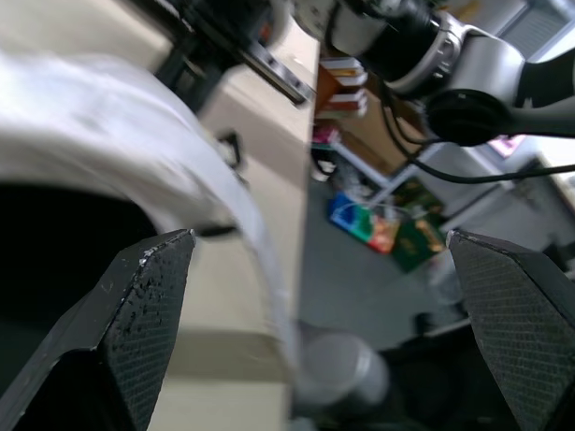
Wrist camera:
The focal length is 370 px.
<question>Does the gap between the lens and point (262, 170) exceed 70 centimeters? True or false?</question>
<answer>false</answer>
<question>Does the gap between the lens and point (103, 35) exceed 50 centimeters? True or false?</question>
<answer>false</answer>
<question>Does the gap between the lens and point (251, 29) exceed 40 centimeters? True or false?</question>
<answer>false</answer>
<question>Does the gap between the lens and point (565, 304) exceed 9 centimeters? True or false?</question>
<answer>false</answer>
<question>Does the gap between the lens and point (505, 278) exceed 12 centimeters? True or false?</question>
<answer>false</answer>
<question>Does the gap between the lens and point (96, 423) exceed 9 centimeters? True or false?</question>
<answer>false</answer>
